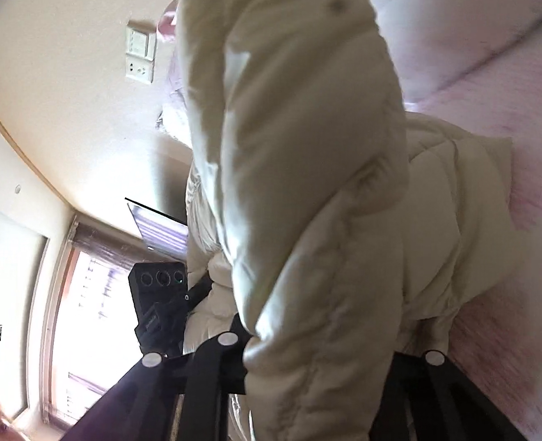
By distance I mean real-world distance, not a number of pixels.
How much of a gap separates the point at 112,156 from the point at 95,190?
2.044 ft

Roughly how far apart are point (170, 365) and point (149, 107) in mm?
711

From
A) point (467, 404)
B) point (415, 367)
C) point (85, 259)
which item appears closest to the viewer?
point (467, 404)

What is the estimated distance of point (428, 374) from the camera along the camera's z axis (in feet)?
0.185

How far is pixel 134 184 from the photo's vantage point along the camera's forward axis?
3.562ft

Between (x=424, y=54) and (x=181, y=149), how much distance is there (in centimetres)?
74.2

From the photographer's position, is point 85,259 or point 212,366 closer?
point 212,366

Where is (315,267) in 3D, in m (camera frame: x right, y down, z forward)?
(0.010, 0.010, 0.054)

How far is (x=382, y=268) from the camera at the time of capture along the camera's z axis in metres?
0.055

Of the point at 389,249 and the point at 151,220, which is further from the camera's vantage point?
the point at 151,220

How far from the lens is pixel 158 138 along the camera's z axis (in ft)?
2.399

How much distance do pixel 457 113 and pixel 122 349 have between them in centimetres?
350.1

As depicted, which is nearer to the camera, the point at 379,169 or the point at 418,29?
the point at 379,169

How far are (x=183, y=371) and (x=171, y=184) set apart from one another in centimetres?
101.5

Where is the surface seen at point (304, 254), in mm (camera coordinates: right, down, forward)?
(7, 7, 55)

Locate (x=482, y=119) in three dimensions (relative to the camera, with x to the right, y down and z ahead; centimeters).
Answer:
(14.3, -7.2, 11.8)

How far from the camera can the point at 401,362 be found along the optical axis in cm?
6.8

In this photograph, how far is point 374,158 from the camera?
0.054m

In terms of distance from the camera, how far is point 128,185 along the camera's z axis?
1.109m

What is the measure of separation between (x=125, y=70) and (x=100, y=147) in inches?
21.07

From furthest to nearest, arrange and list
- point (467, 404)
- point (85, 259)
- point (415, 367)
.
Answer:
point (85, 259) > point (415, 367) > point (467, 404)

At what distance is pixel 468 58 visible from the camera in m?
0.115

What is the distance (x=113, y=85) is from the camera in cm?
53.0
